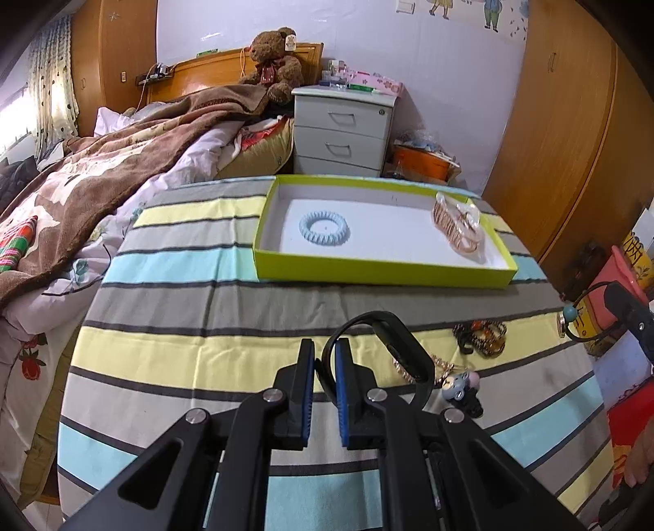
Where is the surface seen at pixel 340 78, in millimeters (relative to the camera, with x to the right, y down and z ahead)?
(78, -926, 872)

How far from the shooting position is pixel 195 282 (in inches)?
8.56

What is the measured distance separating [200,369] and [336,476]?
12.1 centimetres

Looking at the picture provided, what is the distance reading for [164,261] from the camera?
231mm

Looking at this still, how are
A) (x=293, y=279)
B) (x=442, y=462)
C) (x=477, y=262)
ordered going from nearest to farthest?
(x=442, y=462), (x=293, y=279), (x=477, y=262)

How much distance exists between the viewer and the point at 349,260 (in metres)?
0.21

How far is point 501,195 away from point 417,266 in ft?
3.78

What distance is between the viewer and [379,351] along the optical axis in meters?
0.19

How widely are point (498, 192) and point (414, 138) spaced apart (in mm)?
524

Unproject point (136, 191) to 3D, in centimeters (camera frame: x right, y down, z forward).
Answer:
(-43.3, -20.8, 43.8)

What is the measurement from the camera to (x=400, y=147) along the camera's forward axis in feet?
3.52

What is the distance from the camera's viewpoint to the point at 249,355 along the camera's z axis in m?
0.18

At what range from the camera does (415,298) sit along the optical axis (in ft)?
0.74

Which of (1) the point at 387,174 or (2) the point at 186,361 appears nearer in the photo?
(2) the point at 186,361

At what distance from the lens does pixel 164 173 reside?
1.672 feet

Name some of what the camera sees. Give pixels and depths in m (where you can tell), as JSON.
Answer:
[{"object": "blue bead", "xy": [569, 315]}, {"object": "grey nightstand", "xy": [343, 135], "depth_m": 0.879}, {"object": "striped cloth", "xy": [184, 327], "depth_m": 0.185}, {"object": "grey mouse clip", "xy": [460, 386], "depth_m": 0.149}, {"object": "blue spiral hair tie", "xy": [324, 228]}, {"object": "black band bracelet", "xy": [405, 351]}]

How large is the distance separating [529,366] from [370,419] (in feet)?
0.72

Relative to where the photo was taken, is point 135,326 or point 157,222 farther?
point 157,222
